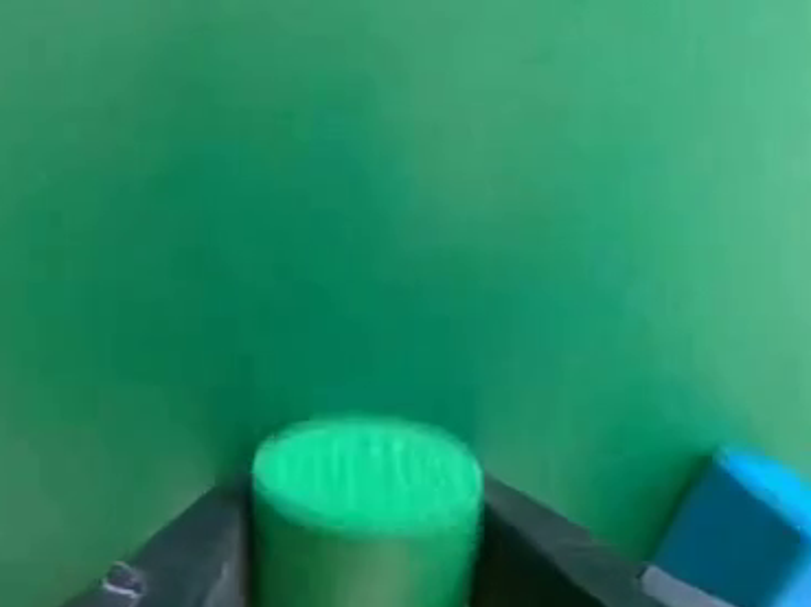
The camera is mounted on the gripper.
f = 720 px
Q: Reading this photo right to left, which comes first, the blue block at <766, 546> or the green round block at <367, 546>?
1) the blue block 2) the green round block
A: 1) the blue block
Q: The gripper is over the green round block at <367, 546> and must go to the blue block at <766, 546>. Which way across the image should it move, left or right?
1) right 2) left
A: 1) right
